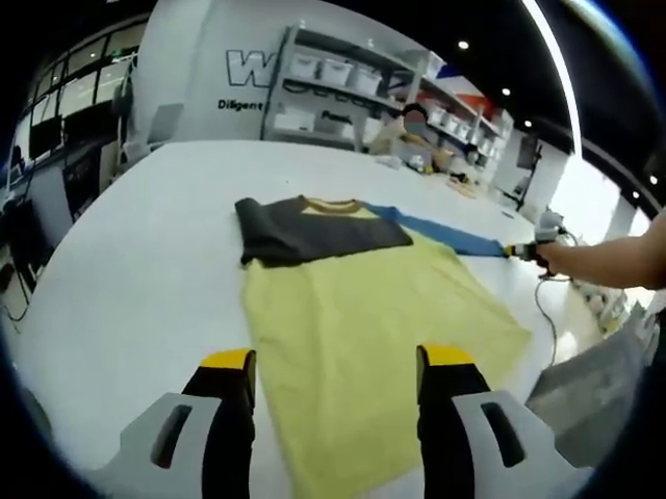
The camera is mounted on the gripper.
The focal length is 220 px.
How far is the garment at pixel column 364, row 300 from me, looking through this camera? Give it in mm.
approximately 240 mm
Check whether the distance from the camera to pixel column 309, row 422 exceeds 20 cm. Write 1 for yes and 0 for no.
0
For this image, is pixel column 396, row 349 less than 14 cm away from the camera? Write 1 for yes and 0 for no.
0
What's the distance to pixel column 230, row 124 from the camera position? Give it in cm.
approximately 198.6 cm
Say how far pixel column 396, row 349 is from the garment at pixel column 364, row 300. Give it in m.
approximately 0.067 m
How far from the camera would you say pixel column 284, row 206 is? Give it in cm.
approximately 37.8 cm
